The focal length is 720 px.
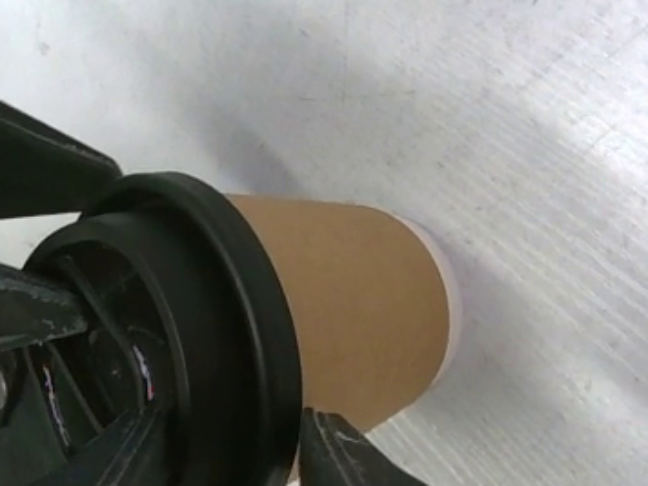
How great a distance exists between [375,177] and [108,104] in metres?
0.154

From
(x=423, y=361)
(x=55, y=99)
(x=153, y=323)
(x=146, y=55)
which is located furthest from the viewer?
(x=55, y=99)

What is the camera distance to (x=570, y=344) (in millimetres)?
196

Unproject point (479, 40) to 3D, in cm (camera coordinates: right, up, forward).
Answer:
(4.1, 5.4, 20.6)

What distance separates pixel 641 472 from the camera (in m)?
0.186

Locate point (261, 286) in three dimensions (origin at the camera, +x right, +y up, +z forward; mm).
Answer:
(-13, -9, 141)

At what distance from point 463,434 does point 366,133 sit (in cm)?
9.7

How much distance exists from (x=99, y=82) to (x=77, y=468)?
0.854 ft

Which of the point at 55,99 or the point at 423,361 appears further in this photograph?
the point at 55,99

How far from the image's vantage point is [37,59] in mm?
364

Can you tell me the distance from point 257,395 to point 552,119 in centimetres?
10.9

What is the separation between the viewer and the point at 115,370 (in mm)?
153

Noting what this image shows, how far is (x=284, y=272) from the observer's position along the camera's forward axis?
0.152 meters

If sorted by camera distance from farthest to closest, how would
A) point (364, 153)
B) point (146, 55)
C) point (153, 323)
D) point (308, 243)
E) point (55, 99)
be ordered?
point (55, 99)
point (146, 55)
point (364, 153)
point (308, 243)
point (153, 323)

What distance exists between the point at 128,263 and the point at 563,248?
11.3cm

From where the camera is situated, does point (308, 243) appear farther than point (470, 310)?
No

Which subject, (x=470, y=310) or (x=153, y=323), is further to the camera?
(x=470, y=310)

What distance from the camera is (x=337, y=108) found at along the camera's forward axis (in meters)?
0.240

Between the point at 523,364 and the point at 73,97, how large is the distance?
24.8 centimetres

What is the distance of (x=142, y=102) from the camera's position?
1.011ft

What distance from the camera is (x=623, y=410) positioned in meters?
0.188

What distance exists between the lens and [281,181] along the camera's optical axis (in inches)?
10.17

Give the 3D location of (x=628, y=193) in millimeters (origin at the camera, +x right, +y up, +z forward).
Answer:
(73, 11, 184)
